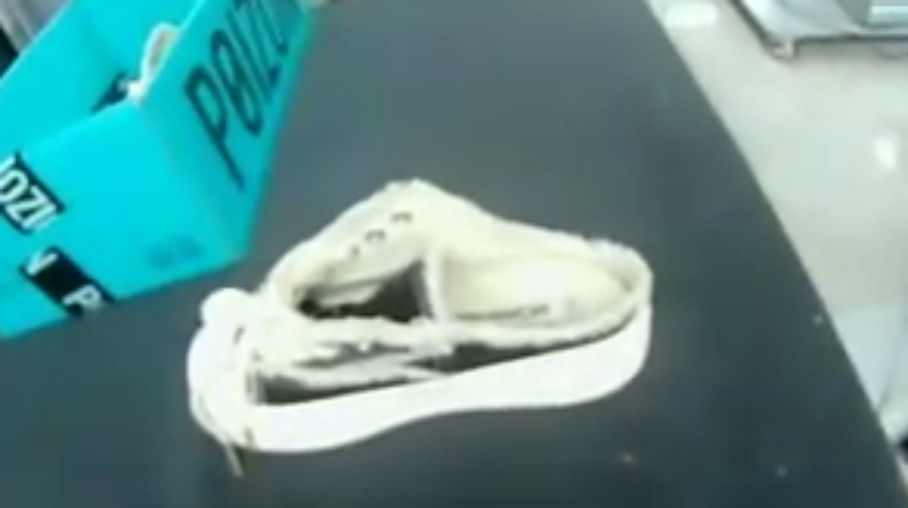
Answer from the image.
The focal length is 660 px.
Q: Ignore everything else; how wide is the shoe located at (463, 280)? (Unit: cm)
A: Roughly 12.0 cm.
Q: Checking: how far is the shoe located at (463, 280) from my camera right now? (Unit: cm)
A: Roughly 35.4 cm.
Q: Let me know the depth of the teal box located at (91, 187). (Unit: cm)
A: Roughly 36.7 cm.
